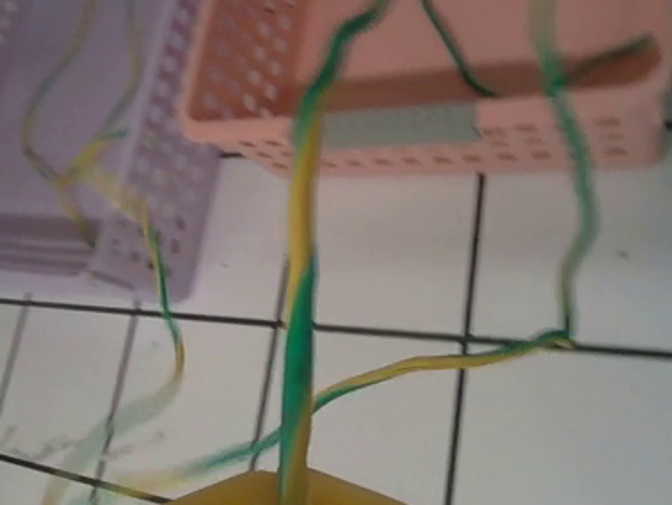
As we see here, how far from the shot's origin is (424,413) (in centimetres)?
32.3

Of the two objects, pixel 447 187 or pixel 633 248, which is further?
pixel 447 187

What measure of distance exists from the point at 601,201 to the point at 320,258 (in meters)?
0.14

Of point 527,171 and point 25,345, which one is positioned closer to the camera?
point 527,171

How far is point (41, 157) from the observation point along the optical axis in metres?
0.49

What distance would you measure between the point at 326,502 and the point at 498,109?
0.21m

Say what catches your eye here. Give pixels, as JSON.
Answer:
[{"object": "yellow-green cable", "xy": [299, 278]}]

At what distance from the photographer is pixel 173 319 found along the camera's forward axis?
400 millimetres

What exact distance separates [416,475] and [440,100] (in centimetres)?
18.4

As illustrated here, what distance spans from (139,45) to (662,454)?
0.40 metres

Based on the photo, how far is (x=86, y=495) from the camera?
0.39 meters

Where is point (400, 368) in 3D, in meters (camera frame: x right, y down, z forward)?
(0.029, 0.054, 0.331)

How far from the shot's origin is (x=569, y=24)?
347mm

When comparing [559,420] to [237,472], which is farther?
[237,472]

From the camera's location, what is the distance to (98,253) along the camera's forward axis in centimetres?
32.9

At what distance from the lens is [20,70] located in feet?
1.77

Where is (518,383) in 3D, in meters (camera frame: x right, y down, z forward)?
(0.077, 0.056, 0.310)

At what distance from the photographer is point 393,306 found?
0.34 metres
